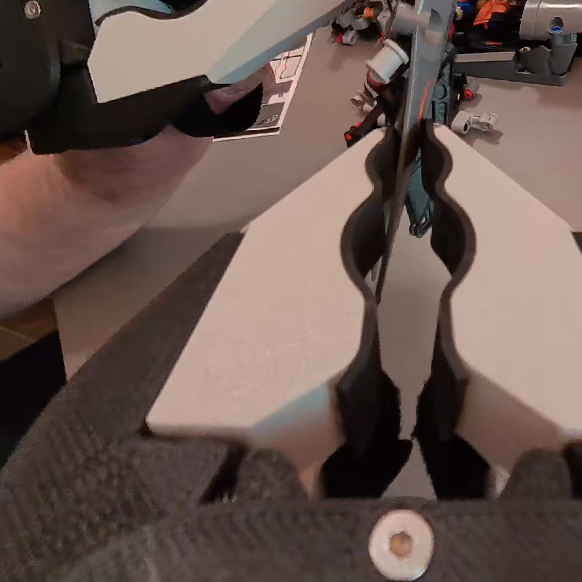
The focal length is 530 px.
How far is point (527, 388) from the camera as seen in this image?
6.7cm

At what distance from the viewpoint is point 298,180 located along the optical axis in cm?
33.9

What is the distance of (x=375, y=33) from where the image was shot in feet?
1.202

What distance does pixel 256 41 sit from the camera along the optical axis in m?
0.151

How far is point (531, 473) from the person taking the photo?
0.059 m

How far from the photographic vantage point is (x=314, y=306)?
0.271ft

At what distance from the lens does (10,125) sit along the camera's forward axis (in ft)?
0.628

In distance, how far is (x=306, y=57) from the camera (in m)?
0.392
